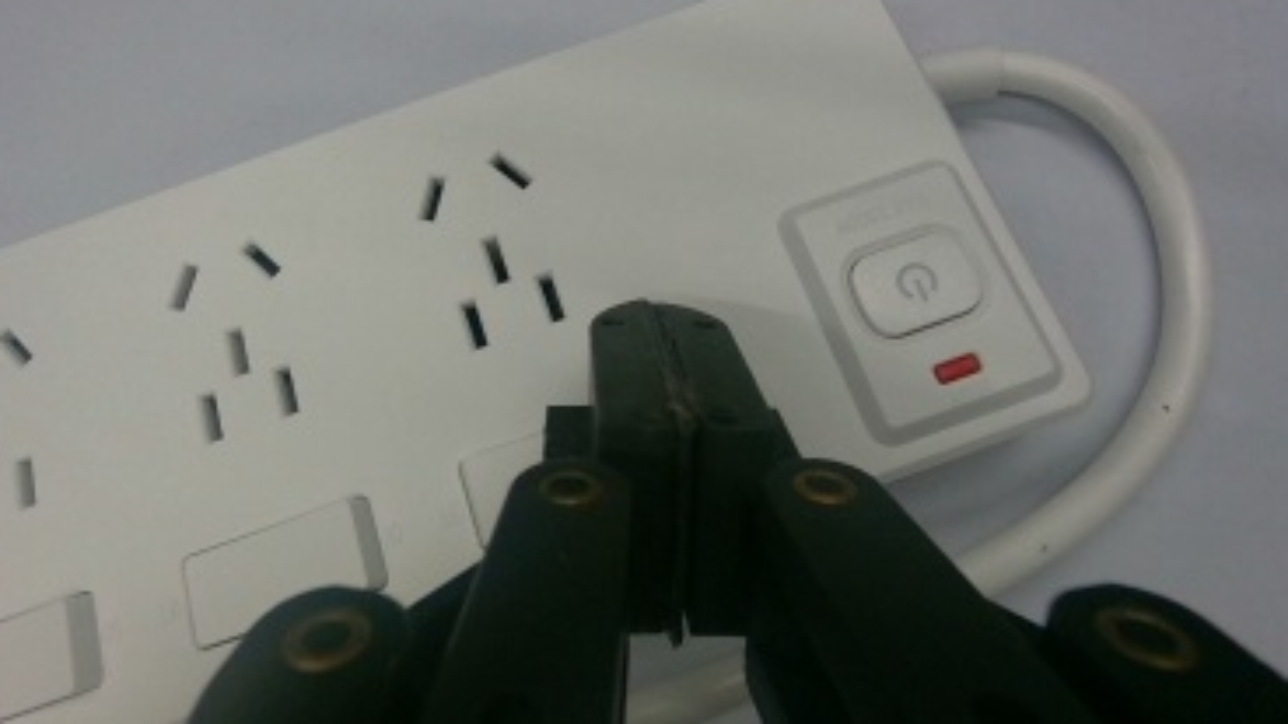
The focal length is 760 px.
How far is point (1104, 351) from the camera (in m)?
0.132
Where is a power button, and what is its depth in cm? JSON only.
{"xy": [915, 281], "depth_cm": 11.1}
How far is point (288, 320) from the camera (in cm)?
12.2
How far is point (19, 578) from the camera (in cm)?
11.5
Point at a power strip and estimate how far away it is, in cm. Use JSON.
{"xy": [194, 407], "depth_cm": 12.0}
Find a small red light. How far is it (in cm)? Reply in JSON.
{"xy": [953, 368], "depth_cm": 10.7}
